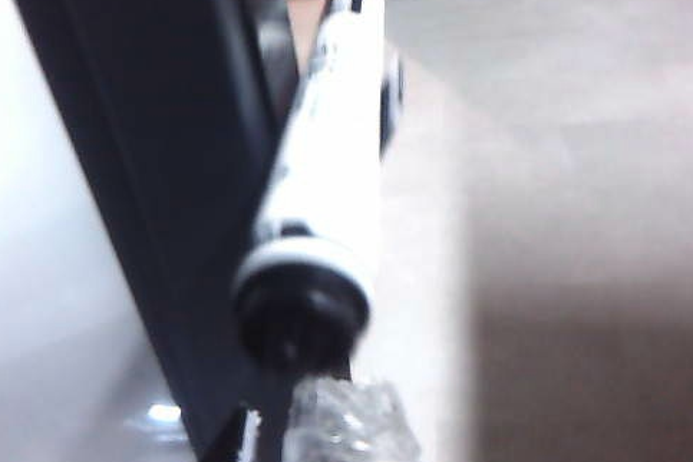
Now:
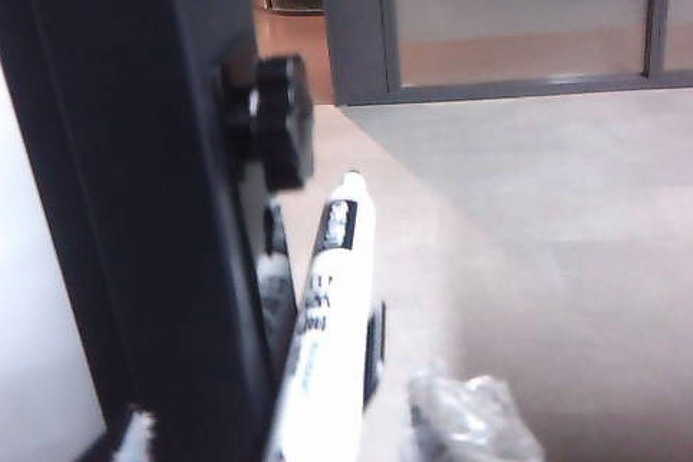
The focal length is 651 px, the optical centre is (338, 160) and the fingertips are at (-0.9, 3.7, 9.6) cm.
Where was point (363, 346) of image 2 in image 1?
[378, 104]
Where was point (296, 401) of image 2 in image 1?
[302, 125]
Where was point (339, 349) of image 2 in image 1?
[351, 86]
